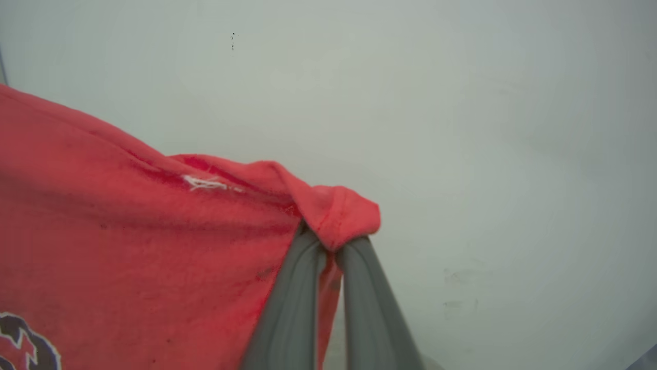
By my estimate, point (468,234) is five hundred eighty-one millimetres from the camera.
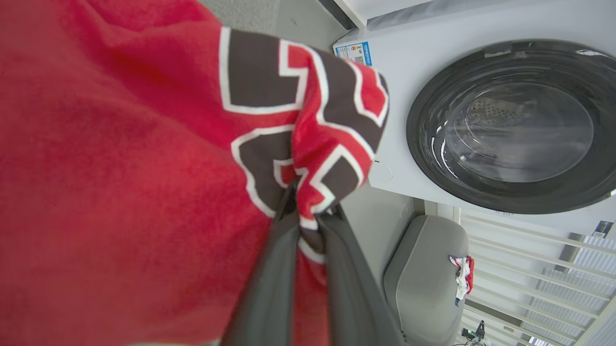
By my estimate, point (556,29) is three hundred eighty-five millimetres from the camera.
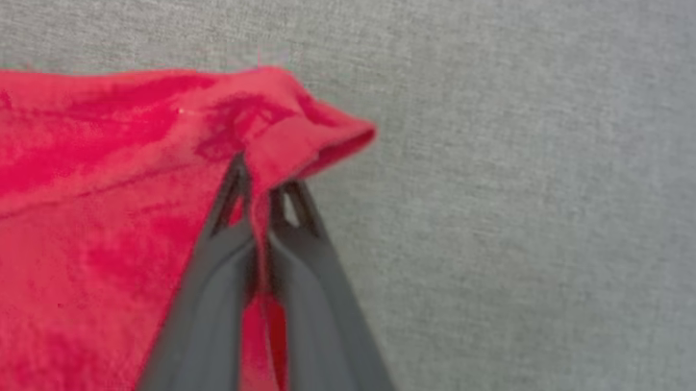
By my estimate, point (42,381) is one hundred thirty-nine millimetres from the camera.
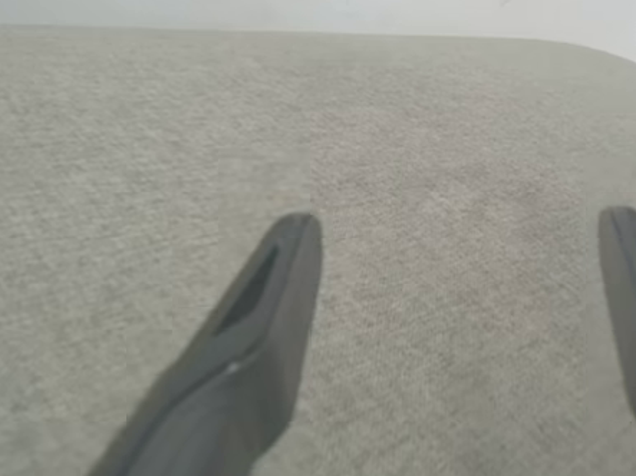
By my estimate, point (105,409) is one hundred forty-two millimetres from the camera.
